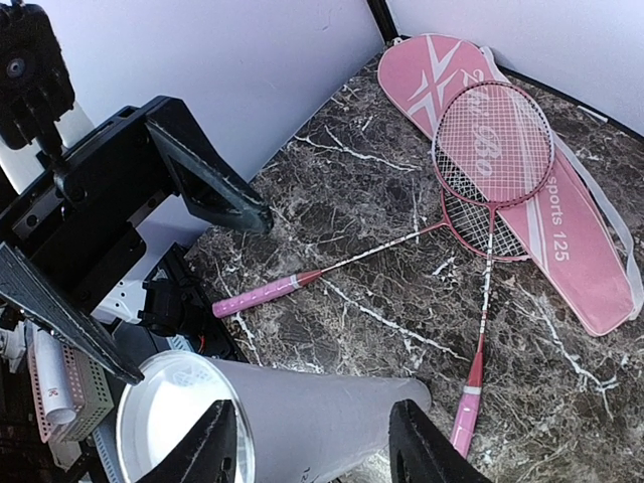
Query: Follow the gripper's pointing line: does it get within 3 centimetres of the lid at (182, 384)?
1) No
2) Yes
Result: 1
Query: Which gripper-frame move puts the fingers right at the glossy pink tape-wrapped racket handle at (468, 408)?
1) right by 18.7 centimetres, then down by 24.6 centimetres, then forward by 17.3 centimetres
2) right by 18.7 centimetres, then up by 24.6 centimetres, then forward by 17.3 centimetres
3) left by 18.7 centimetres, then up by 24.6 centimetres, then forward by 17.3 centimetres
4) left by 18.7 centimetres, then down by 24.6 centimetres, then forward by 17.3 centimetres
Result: 1
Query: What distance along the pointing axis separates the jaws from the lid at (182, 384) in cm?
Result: 1.6 centimetres
